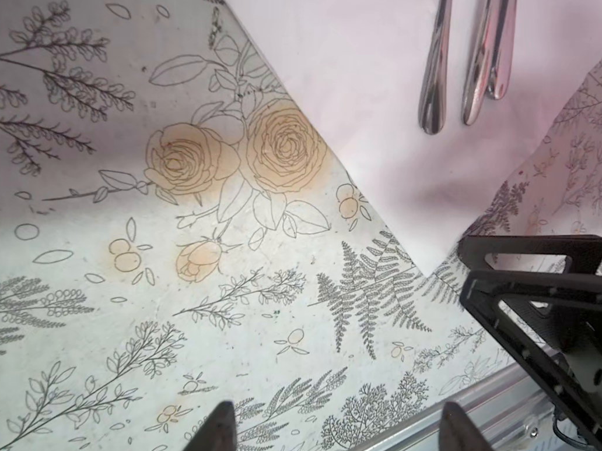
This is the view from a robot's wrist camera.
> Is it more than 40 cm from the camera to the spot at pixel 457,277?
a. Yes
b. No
b
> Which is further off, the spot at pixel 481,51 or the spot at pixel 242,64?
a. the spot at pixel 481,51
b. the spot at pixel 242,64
a
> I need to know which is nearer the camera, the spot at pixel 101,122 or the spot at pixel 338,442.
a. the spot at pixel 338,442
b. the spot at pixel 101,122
b
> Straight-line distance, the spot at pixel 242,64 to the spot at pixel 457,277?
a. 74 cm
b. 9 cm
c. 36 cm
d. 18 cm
d
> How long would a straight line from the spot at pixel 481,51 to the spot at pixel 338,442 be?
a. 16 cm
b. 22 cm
b
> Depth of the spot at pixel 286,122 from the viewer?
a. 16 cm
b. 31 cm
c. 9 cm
a
